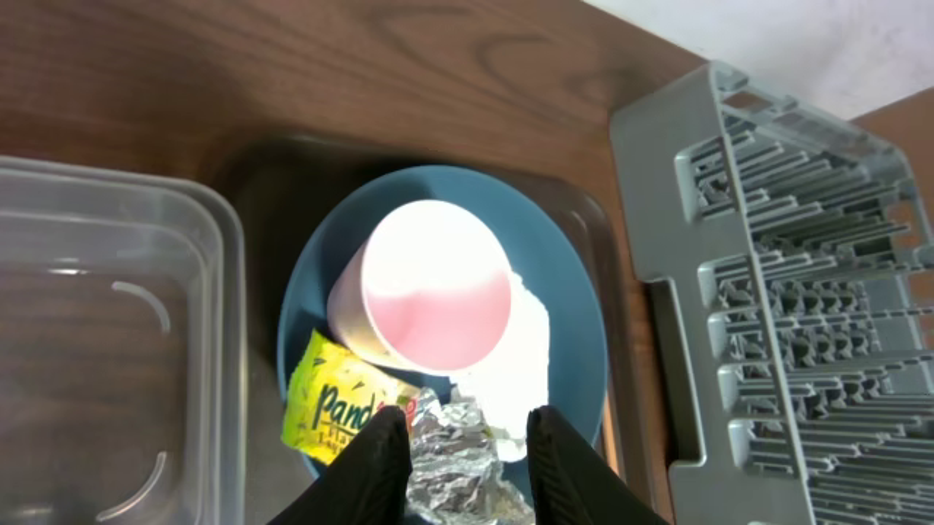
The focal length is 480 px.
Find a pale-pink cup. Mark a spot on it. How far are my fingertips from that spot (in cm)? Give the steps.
Where the fingertips would meet: pixel (465, 430), depth ≈ 9.5 cm
Pale-pink cup: pixel (419, 299), depth ≈ 20.3 cm
Forward = object depth - fingertip depth = 20.3 - 9.5 = 10.8 cm
Right of the fingertips ≈ -2.1 cm
Down from the fingertips ≈ -1.8 cm
Straight-line distance = sqrt(forward^2 + right^2 + down^2) = sqrt(10.8^2 + (-2.1)^2 + (-1.8)^2) = 11.1 cm
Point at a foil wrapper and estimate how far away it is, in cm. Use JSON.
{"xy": [458, 493], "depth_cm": 22.7}
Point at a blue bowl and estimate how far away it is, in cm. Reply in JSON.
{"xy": [540, 250], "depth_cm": 31.2}
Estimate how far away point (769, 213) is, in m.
0.485
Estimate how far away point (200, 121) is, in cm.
25.2
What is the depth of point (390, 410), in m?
0.089
